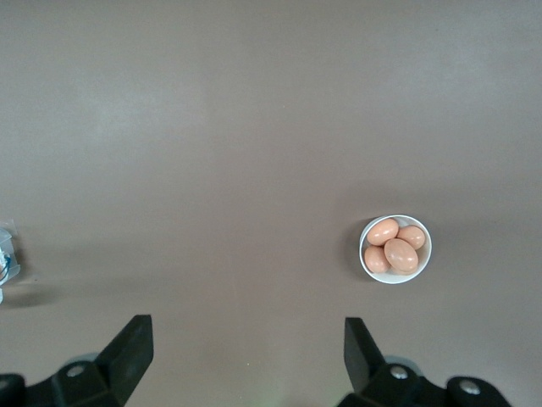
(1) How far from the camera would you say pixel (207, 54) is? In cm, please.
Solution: 52.1
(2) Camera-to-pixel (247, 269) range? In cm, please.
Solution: 59.3
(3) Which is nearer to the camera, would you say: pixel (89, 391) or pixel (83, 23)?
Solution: pixel (89, 391)
